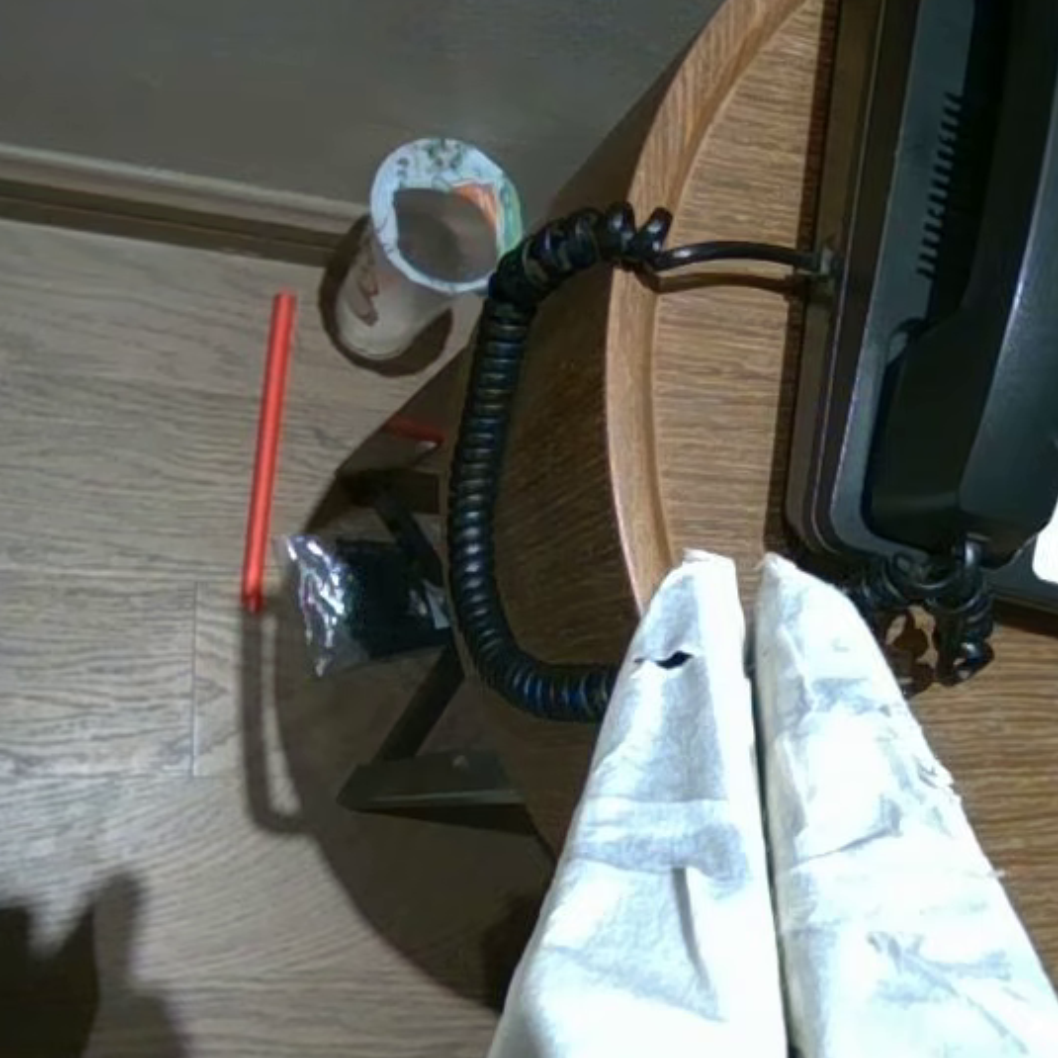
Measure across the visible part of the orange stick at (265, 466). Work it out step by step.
Physical span ≈ 23.3 cm
Edges: (250, 611), (284, 293)
Span in pixels = √((284 − 250)² + (611 − 293)²) = 320 px
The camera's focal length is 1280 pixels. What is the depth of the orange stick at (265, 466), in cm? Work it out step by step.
Depth = focal length × physical span ÷ span in pixels = 1280 × 23.3 ÷ 320 = 93.2 cm
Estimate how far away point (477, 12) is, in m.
0.658
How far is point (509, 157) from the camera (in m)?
0.809
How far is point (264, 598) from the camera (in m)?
0.894
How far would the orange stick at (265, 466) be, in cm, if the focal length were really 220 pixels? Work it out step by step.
Depth = focal length × physical span ÷ span in pixels = 220 × 23.3 ÷ 320 = 16.0 cm
